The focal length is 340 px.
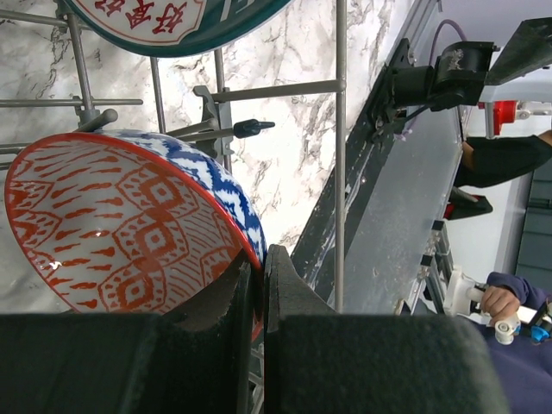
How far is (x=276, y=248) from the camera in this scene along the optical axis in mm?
138

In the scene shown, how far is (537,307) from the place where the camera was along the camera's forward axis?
93.2 centimetres

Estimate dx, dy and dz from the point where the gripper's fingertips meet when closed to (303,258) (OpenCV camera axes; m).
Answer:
(0.038, 0.043, 0.293)

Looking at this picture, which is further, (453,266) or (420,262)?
(453,266)

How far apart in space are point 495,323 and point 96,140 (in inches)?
42.64

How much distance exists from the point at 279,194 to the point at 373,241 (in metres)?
0.295

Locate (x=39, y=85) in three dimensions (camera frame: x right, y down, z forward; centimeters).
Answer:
(-14.1, -7.4, 19.6)

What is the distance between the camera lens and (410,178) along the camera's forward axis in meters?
0.730

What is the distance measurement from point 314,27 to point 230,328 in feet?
1.350

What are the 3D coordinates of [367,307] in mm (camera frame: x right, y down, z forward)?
(166, 180, 634)

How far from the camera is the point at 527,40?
27.4cm

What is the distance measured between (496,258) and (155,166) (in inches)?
103.17

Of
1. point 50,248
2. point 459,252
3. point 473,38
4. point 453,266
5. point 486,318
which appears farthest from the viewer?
point 459,252

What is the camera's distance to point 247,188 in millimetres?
345

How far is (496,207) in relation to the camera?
7.933 feet

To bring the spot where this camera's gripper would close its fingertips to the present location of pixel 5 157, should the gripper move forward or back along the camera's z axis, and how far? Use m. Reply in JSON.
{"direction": "forward", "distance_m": 0.038}

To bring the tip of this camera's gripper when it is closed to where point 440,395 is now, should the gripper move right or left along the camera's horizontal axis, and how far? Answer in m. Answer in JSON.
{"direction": "right", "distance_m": 0.021}

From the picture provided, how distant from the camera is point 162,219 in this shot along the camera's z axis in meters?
0.168

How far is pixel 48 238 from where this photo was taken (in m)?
0.161

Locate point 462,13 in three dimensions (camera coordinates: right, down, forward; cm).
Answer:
(39.2, -42.3, 71.4)

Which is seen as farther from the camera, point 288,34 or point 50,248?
point 288,34

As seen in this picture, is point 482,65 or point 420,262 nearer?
point 482,65

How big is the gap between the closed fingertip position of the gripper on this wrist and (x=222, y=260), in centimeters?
2.6

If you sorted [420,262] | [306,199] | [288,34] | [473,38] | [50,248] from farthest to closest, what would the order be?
[420,262]
[473,38]
[306,199]
[288,34]
[50,248]

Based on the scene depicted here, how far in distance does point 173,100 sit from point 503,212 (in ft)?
8.829

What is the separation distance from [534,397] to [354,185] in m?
0.832

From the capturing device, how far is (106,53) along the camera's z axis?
8.76 inches
